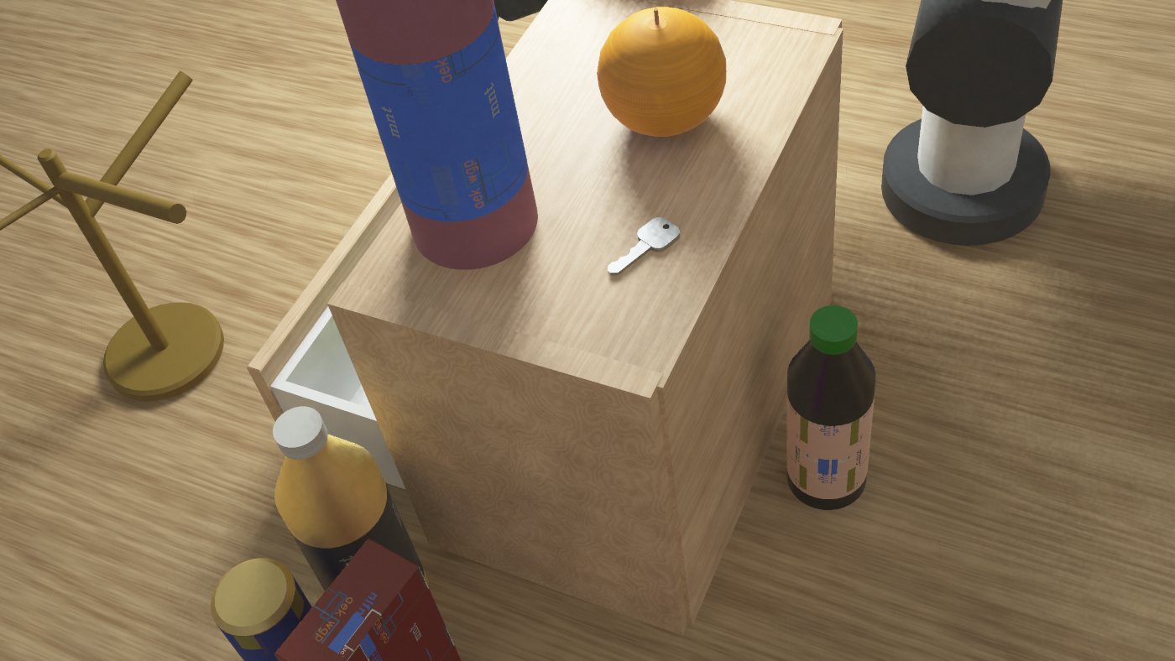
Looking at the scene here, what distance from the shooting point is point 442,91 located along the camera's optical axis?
0.64 meters

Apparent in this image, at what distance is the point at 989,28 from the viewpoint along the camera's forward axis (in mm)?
906

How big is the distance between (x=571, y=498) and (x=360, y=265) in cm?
19.2

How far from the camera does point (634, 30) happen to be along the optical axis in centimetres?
74.5

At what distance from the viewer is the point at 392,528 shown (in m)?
0.83

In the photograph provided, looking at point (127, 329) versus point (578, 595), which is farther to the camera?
point (127, 329)

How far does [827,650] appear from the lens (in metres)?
0.85

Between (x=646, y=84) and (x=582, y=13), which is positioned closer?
(x=646, y=84)

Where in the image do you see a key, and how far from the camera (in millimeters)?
[647,242], 728 millimeters

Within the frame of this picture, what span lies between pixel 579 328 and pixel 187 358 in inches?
19.66

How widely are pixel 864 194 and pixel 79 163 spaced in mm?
769

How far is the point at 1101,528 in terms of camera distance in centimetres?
88.6

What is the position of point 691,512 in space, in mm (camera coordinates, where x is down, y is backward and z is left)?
(114, -790, -64)

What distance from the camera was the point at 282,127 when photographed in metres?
1.27

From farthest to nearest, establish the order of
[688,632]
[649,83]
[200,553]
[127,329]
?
[127,329] > [200,553] > [688,632] > [649,83]

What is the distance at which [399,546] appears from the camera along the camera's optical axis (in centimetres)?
85.0

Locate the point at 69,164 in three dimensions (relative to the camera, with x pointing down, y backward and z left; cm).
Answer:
(-16.6, -127.3, 51.9)

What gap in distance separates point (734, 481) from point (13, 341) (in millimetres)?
664
